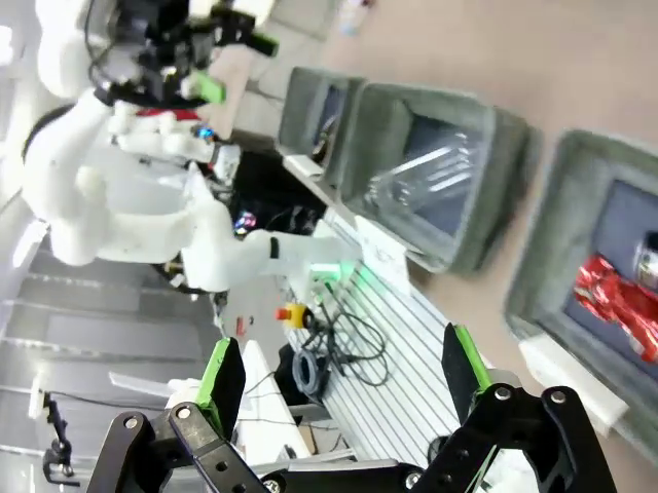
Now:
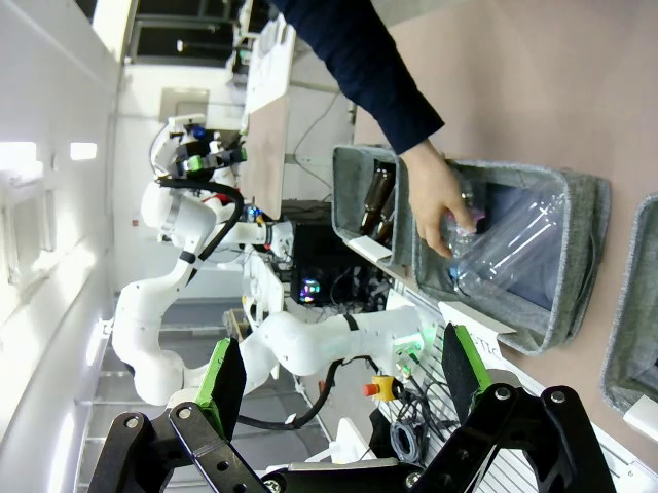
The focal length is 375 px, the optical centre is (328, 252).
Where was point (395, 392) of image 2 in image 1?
[305, 321]
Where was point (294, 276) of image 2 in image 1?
[232, 204]
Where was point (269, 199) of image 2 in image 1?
[223, 121]
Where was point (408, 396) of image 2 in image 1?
[316, 326]
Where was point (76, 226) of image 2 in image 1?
[31, 122]
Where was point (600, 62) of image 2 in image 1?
[561, 29]
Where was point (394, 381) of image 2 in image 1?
[306, 310]
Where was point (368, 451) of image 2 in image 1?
[269, 376]
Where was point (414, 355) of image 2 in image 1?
[329, 285]
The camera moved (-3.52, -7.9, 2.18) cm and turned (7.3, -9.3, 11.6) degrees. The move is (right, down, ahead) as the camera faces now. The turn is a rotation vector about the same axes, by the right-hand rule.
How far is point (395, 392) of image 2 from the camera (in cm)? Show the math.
Match in image 1: (305, 321)
Lens distortion: too large to triangulate
Estimated depth: about 104.8 cm
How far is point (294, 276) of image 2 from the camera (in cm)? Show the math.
Match in image 1: (232, 204)
Lens distortion: small
Without the rotation = (232, 204) rotated by (-7.3, 9.3, -11.6) degrees = (292, 266)
Shift in y = 266 - 276 = -10 px
Pixels from centre = 266 - 252 = 14 px
Depth = (focal length * move down - pixels from centre * move ahead) / shift = (375 * (-7.9) - 14 * 2.18) / (-10) = (-2962.5 - 30.52) / (-10) = -2993.02 / (-10) = 299.3 cm
